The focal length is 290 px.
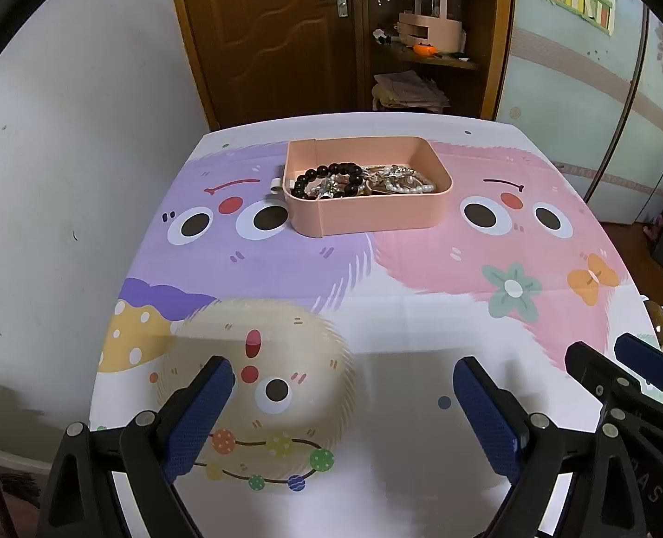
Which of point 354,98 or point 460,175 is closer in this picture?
point 460,175

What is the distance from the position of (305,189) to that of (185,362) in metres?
0.236

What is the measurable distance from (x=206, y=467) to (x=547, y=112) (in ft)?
4.353

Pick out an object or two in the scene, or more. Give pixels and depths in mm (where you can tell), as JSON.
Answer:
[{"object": "cartoon-print cloth", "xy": [411, 292], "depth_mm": 248}, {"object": "wooden door", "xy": [267, 37]}, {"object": "white pearl string", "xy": [411, 188]}, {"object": "pink tray", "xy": [369, 218], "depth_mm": 278}, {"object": "pink organizer", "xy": [427, 28]}, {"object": "dark bead bracelet", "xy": [328, 176]}]

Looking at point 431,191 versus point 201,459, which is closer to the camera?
point 201,459

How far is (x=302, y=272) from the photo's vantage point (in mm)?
270

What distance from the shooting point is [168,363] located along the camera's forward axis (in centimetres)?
21.9

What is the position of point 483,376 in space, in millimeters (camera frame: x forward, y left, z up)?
(88, -55, -39)

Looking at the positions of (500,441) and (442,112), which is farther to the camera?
(442,112)

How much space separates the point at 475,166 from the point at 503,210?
3.93 inches

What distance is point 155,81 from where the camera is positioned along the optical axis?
33.45 inches

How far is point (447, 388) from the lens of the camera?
192 mm

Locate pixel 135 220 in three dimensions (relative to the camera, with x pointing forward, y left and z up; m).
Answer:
(0.856, 0.713, 0.184)

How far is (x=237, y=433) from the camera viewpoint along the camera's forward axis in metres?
0.183

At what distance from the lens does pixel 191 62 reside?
1074 millimetres

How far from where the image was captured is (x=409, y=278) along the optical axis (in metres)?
0.256

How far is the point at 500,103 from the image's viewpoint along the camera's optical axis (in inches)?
29.57

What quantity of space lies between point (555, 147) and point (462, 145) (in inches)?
36.20
